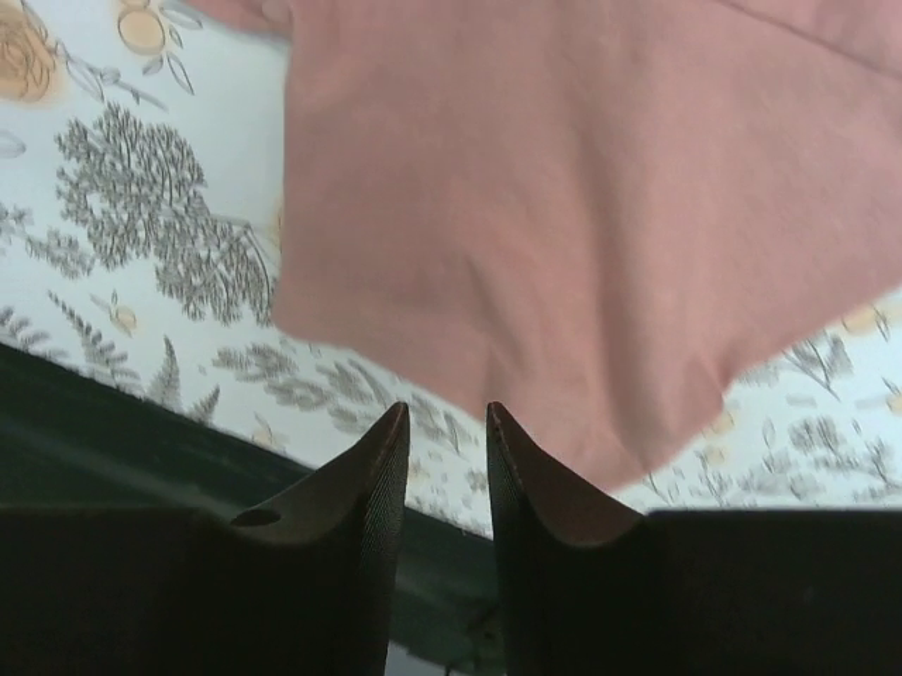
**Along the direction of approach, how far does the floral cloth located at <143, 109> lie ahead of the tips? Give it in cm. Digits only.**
7.6

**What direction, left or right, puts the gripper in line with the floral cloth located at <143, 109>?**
left

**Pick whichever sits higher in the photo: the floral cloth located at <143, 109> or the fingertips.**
the floral cloth located at <143, 109>

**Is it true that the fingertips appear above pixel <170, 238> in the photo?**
no

